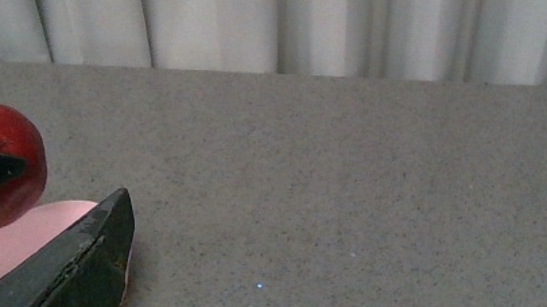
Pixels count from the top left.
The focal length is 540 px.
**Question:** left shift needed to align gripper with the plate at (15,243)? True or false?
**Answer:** true

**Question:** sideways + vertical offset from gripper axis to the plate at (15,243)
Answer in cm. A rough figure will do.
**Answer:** It's 24 cm to the left and 26 cm down.

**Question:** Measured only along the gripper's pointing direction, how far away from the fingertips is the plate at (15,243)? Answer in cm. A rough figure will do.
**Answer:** Looks like 23 cm.

